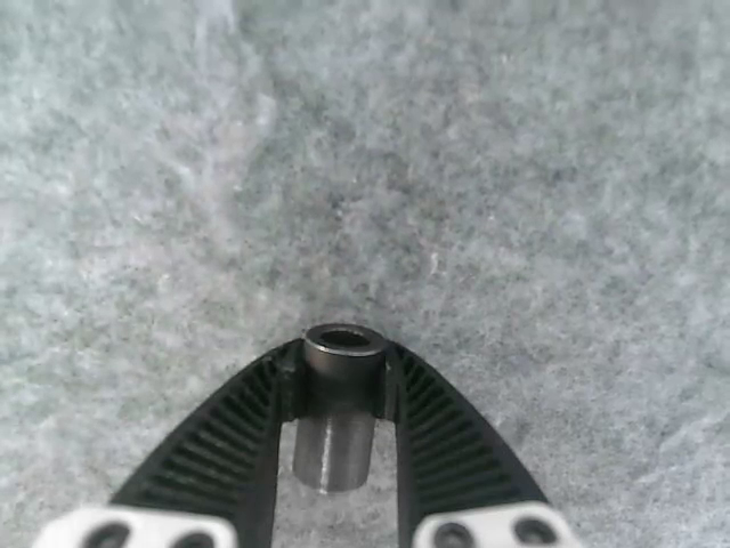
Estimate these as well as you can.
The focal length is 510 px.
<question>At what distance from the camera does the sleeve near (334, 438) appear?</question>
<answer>around 11.4 centimetres</answer>
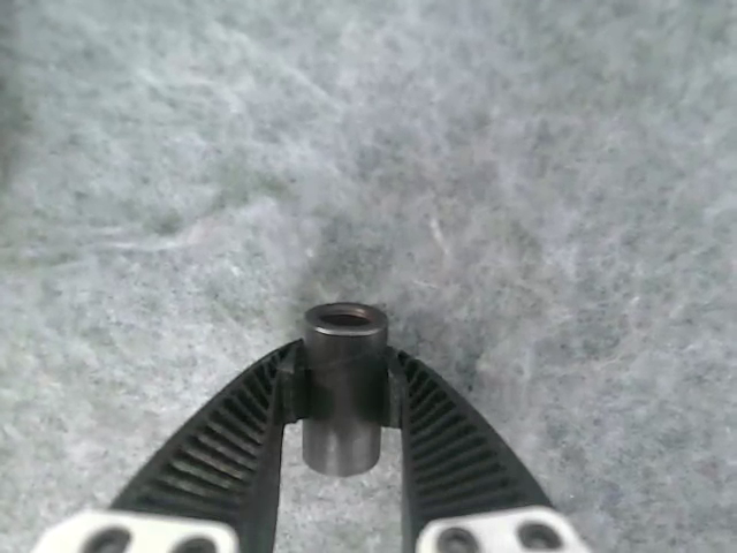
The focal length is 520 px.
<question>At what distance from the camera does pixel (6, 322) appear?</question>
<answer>around 12.2 centimetres</answer>
